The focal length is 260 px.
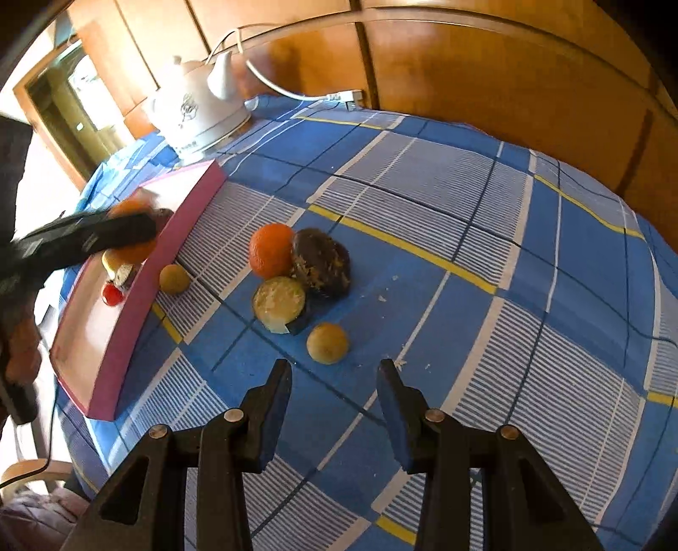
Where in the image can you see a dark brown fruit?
[322,262]

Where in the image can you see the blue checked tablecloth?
(530, 276)

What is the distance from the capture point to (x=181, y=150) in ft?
1.084

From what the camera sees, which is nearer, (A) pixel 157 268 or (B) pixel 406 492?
(B) pixel 406 492

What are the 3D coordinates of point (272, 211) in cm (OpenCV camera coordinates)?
(-5.7, -7.8, 22.7)

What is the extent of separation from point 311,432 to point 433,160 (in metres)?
0.257

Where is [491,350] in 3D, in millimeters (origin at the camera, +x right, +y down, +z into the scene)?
(95, 33, 133)

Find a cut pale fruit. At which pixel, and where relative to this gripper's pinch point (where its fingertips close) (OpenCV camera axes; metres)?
(279, 299), offset (-0.034, -0.035, 0.024)

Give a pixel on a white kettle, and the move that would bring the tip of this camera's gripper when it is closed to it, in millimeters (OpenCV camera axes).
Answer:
[199, 110], offset (-199, -311, 145)

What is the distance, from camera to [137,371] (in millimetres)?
170

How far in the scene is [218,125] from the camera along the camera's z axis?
0.310 meters

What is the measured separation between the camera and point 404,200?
0.202 metres

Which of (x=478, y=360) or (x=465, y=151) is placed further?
(x=465, y=151)

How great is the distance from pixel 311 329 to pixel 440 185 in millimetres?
167

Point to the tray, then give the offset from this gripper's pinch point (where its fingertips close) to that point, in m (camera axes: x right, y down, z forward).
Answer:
[187, 212], offset (-0.151, -0.122, 0.096)

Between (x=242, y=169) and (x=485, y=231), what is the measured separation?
0.269 metres

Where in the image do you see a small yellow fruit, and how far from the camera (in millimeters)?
(327, 342), 139 millimeters

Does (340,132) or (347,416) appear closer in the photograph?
(347,416)

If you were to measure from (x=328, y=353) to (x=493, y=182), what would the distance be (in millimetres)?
212

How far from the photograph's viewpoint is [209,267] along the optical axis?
0.209 meters

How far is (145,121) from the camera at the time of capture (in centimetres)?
75.0

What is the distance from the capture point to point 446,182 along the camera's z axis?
20.4 centimetres

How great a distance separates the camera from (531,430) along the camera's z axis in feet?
0.339
